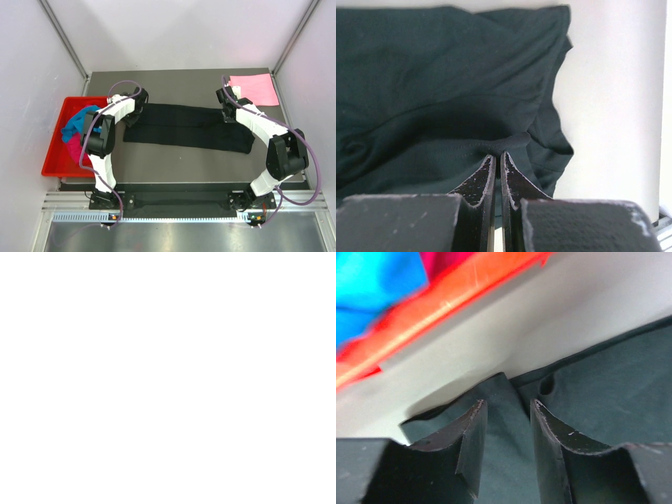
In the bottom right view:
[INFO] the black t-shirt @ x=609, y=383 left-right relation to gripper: Right.
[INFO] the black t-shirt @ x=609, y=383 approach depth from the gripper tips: 2 cm.
